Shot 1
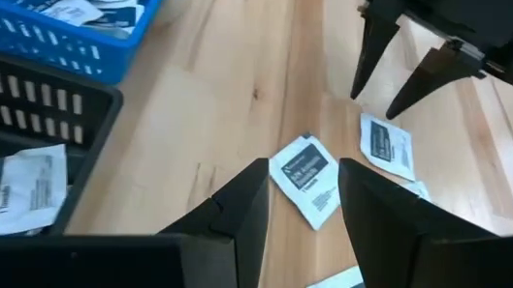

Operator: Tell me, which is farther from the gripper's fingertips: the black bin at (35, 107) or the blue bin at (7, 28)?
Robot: the blue bin
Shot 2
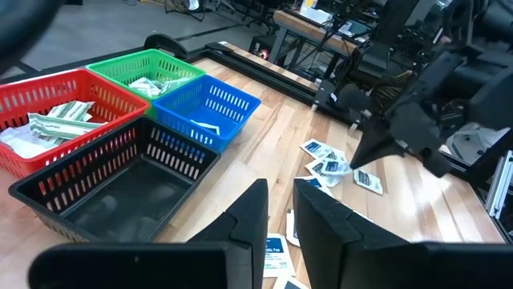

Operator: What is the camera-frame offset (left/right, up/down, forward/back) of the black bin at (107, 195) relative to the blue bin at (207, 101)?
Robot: 2.6 inches left, then 5.2 inches down, then 7.8 inches back
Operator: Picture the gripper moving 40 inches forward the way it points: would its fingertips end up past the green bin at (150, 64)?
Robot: yes
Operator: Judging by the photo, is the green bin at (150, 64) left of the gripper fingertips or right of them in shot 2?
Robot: left
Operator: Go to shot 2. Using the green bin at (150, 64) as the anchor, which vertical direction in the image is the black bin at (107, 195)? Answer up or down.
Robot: down
